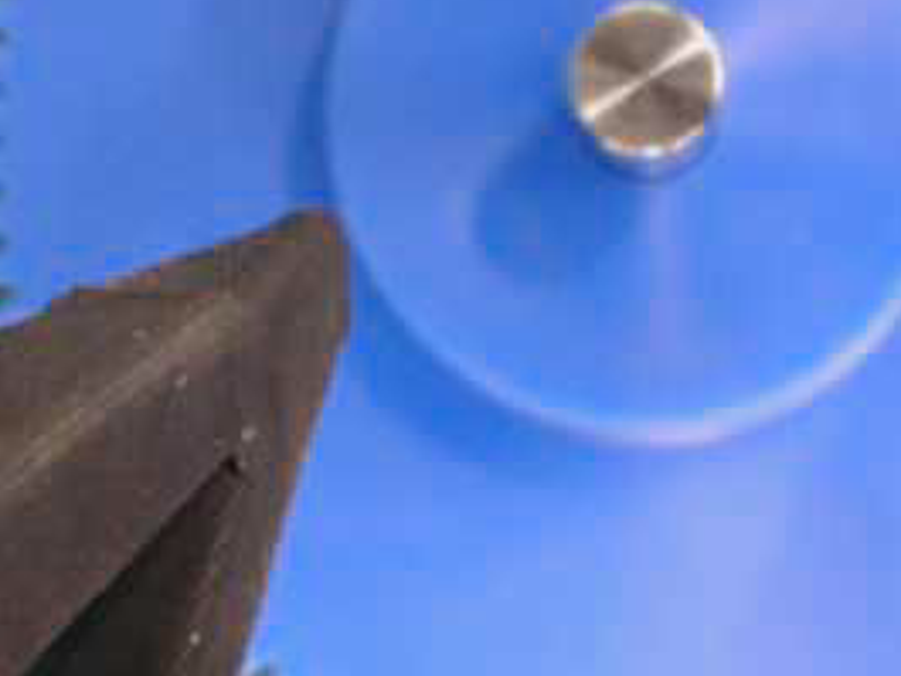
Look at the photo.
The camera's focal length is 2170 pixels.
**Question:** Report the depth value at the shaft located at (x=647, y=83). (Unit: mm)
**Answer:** 144 millimeters.

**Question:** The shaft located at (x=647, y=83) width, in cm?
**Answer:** It's about 1.0 centimeters across.

